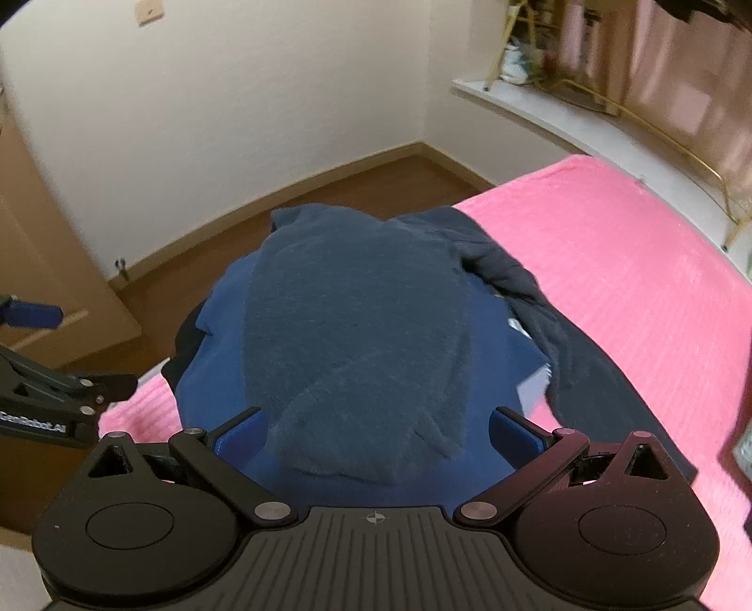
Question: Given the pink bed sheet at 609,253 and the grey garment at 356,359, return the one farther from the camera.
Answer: The pink bed sheet.

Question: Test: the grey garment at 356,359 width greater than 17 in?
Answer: No

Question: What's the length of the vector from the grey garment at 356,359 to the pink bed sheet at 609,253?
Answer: Estimated: 59.7 cm.

